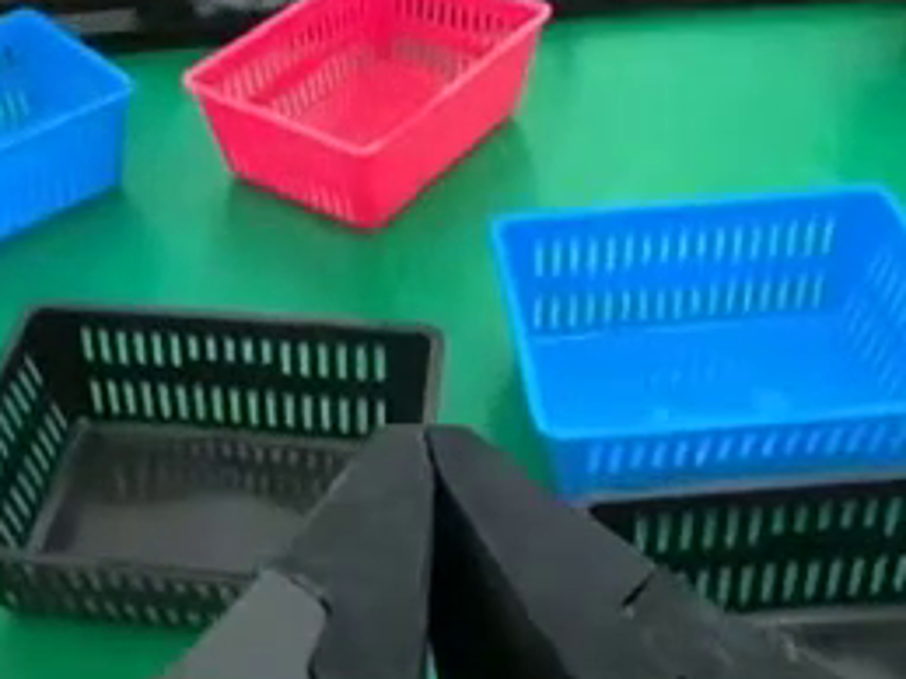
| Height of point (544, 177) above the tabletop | 0.0 cm |
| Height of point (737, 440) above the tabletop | 5.1 cm |
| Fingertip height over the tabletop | 23.5 cm |
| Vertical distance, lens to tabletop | 32.1 cm |
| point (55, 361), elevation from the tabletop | 3.3 cm |
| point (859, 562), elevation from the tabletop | 2.3 cm |
